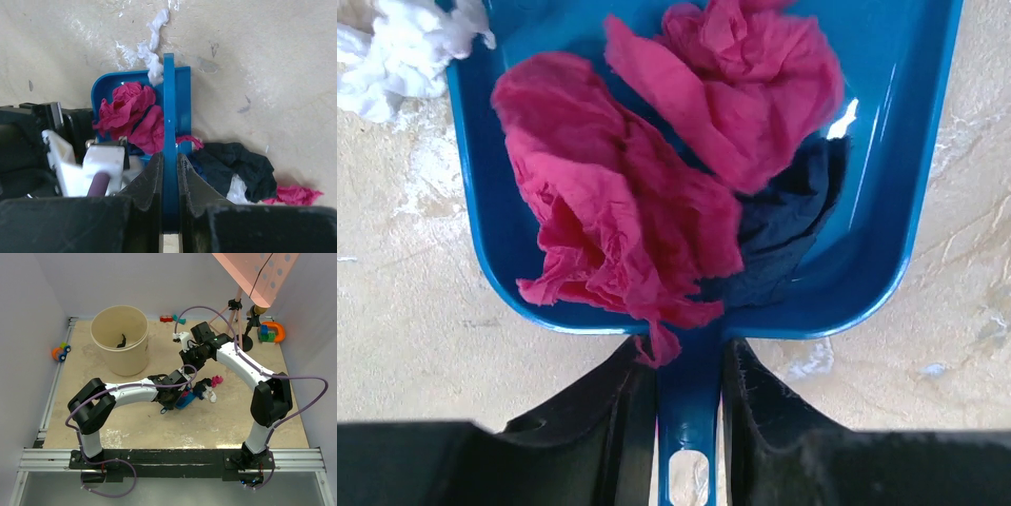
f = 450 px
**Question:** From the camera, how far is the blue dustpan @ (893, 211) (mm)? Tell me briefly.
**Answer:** Around 119 millimetres.

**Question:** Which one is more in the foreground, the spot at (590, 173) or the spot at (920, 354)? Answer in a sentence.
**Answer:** That would be the spot at (590, 173).

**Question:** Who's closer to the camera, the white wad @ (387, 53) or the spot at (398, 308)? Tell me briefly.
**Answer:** Should be the white wad @ (387, 53).

